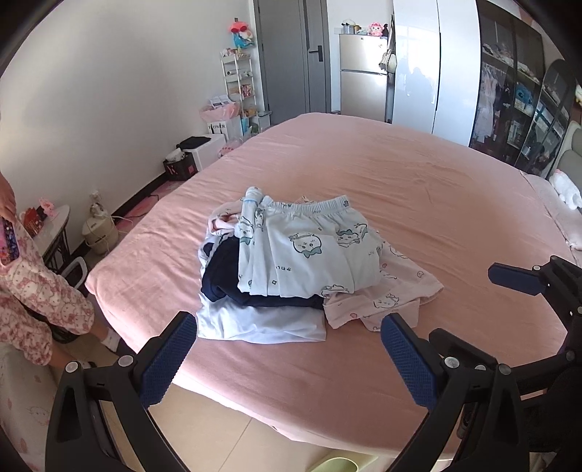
Give me the direct distance from the surface at (274, 240) to the surface at (292, 359). Measure in centimetres. Just the number. Answer: 15.0
Please tell me the depth of the surface at (419, 89) as seen from the camera. Measure in centimetres. Just the number. Answer: 125.6
How far are the surface at (419, 89) and the surface at (339, 329) from each other in centimetres? Just the number. Answer: 199.2
What's the distance between the surface at (271, 419) and the surface at (254, 84) in centimetres? Just the number. Answer: 278.0
Find the distance between the surface at (274, 240) and the camera. Measure in centimetres. Just the number. Answer: 25.0
From this vantage point, how far off is the surface at (271, 419) in centimetres? Just the number. Answer: 21.3
What's the distance to the surface at (292, 359) from the camera position in centimetres? Just the number. Answer: 25.8
